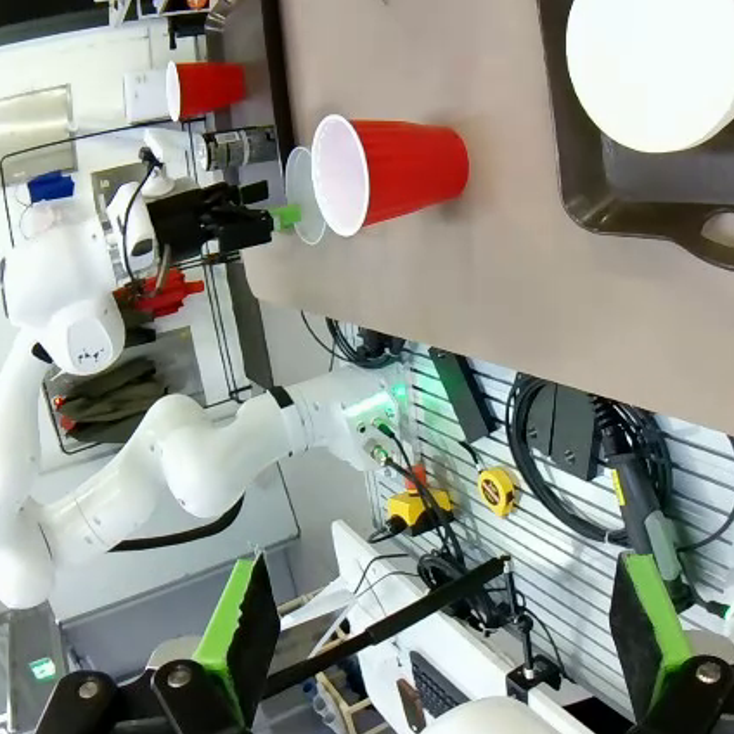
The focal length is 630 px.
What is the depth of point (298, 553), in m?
4.76
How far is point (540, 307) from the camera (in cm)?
48.3
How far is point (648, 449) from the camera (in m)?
0.60
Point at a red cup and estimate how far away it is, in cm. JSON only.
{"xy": [378, 170], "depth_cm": 43.8}
